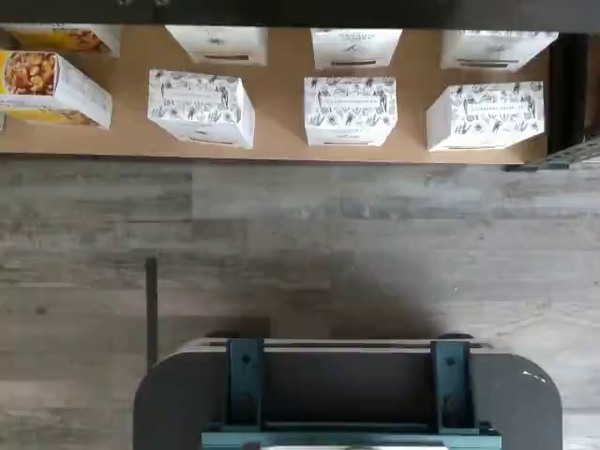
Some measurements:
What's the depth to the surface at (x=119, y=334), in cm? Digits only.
103.6

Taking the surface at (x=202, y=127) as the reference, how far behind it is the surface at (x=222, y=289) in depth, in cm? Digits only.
23.9

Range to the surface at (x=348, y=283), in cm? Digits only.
102.1

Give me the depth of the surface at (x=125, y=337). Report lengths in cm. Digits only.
103.6

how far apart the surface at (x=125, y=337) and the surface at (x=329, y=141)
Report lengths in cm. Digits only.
52.0

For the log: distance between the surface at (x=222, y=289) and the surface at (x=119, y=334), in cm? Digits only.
20.6

